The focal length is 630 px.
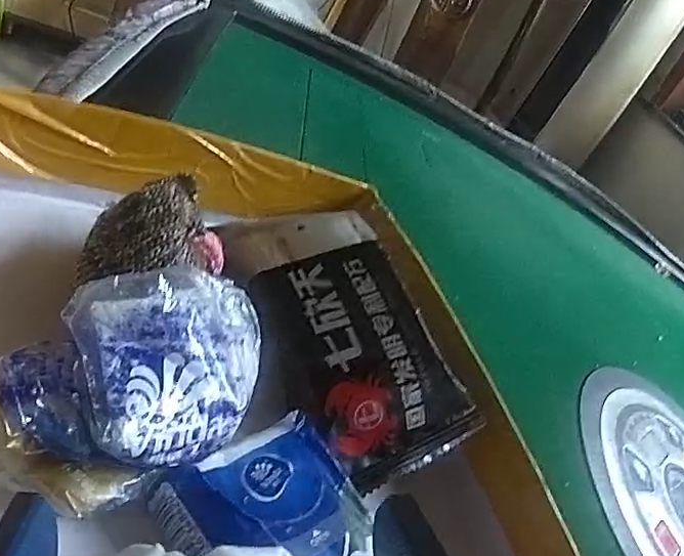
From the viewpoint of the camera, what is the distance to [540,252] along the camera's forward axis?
514 millimetres

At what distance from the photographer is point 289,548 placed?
15.2 centimetres

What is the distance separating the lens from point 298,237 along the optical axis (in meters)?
0.247

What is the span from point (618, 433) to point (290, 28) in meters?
0.469

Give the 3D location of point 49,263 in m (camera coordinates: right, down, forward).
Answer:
(-0.102, -0.006, 0.205)

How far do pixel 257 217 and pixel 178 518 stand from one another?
162 mm

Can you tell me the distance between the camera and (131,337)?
0.150 meters

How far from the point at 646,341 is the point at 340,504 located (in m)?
0.442

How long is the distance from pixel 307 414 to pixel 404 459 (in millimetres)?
39

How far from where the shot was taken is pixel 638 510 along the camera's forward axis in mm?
322

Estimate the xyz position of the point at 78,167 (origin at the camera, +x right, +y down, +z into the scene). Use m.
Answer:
(-0.100, -0.045, 0.228)

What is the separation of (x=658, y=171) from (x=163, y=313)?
224.6cm

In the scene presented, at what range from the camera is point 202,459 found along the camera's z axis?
6.24 inches

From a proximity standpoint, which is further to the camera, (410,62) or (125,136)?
(410,62)

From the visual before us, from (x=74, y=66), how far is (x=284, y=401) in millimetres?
252

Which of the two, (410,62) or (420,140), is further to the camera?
(410,62)

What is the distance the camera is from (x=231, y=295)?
17.9 cm

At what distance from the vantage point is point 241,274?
9.27 inches

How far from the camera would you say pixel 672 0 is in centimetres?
181.6

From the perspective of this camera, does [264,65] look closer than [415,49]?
Yes

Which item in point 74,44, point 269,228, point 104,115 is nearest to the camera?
point 104,115

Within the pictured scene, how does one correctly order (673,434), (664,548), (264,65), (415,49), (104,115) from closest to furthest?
(104,115) → (664,548) → (673,434) → (264,65) → (415,49)

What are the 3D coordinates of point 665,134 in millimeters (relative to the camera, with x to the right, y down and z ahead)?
(1195, -533, 2050)
